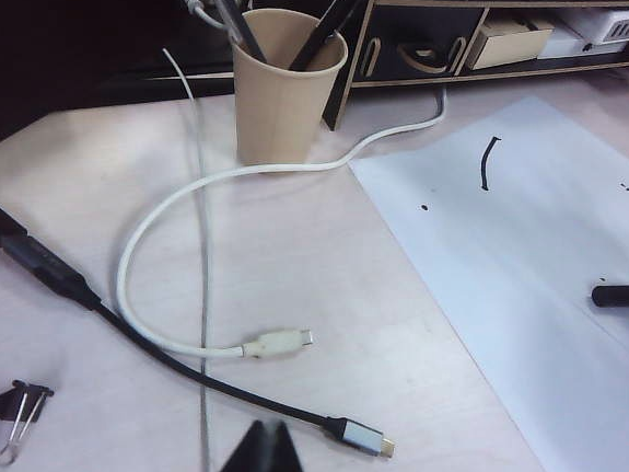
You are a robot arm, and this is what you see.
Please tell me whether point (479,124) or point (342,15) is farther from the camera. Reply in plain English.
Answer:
Point (479,124).
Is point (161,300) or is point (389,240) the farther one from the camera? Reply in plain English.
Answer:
Point (389,240) is further away.
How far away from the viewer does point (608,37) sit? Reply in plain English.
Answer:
The depth is 475 millimeters.
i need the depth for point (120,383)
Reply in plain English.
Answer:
It's 251 millimeters away.
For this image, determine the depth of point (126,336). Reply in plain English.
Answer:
Estimated at 266 millimeters.
